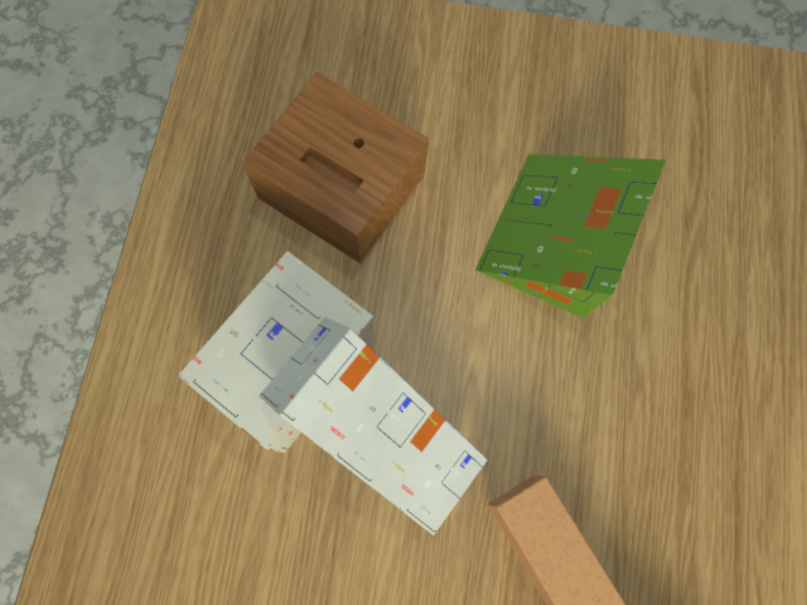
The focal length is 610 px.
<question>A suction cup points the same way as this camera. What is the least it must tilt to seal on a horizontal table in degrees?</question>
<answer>16 degrees</answer>
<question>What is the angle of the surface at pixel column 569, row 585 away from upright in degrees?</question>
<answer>90 degrees</answer>
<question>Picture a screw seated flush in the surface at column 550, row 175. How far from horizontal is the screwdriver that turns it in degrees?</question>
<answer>55 degrees</answer>
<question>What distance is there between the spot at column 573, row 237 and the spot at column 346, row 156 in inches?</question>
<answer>6.3 inches</answer>
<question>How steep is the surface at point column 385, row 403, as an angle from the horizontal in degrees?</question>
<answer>39 degrees</answer>
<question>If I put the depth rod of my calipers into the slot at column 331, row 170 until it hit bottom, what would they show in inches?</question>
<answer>0.4 inches</answer>
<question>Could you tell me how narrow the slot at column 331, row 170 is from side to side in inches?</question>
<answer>0.5 inches</answer>
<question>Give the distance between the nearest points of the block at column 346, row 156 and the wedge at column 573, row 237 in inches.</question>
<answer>2.5 inches</answer>
